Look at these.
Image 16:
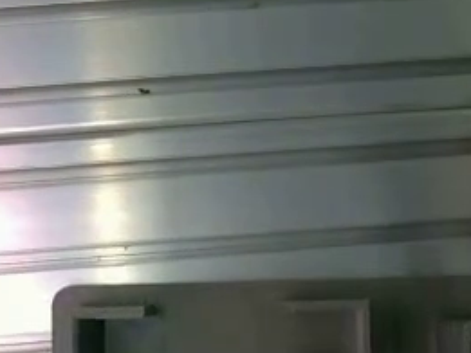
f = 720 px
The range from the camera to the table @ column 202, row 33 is 14 inches.
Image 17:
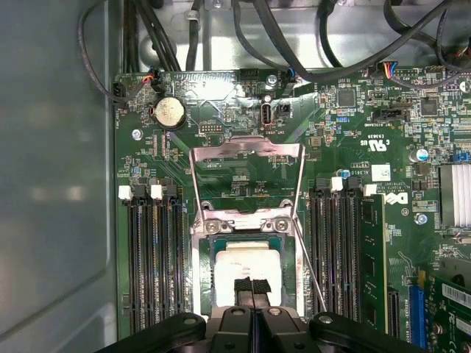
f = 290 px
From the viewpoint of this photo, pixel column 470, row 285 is 6 inches away.
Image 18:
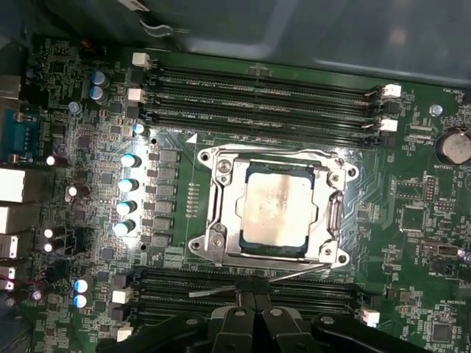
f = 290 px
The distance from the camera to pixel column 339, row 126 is 7 inches.
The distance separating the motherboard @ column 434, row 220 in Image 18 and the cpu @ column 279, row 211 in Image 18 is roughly 4 inches.
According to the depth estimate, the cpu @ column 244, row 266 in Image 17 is 8 inches from the camera.
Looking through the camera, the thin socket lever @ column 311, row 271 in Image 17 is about 8 inches away.
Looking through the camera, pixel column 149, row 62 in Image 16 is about 14 inches away.
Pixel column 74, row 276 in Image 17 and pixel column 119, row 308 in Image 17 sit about 2 inches from each other.
